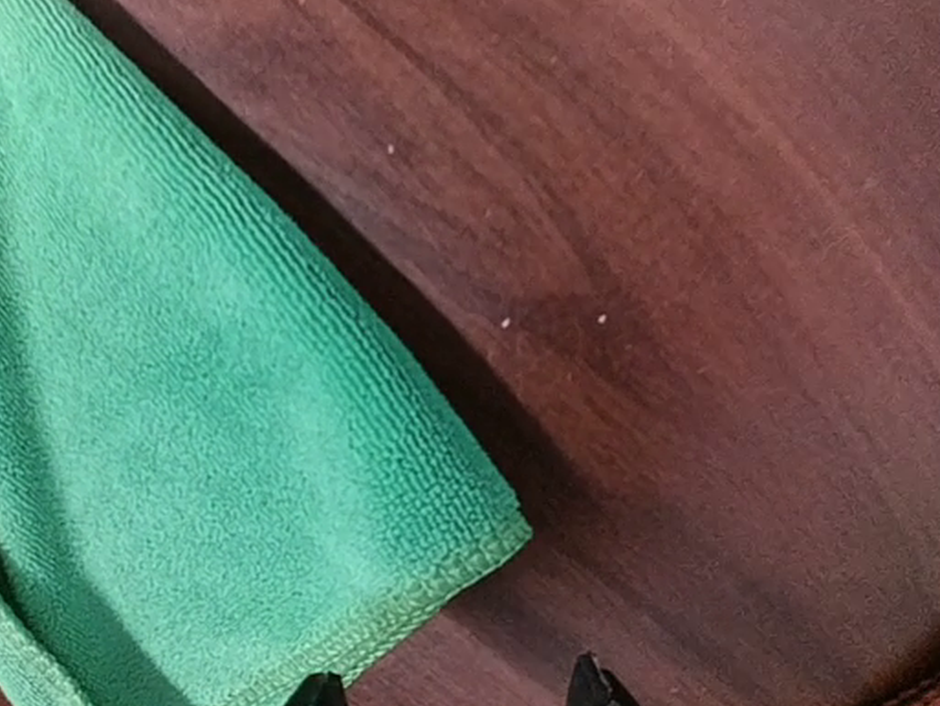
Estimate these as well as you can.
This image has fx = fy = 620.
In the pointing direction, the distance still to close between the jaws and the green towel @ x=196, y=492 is 35 millimetres.
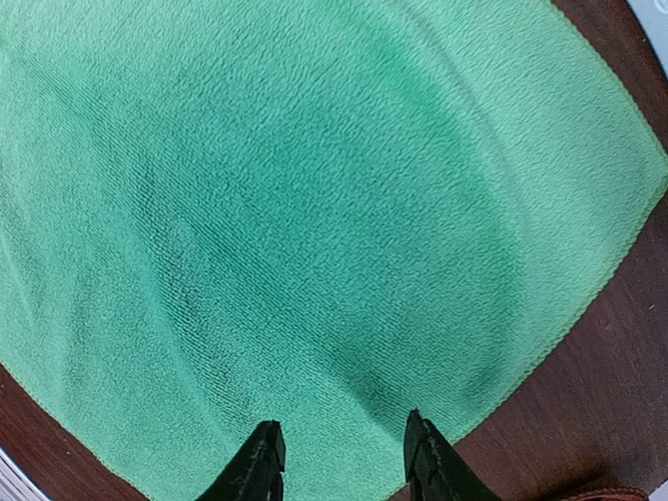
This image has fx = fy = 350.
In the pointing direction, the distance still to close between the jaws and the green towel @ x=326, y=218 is 46 millimetres.
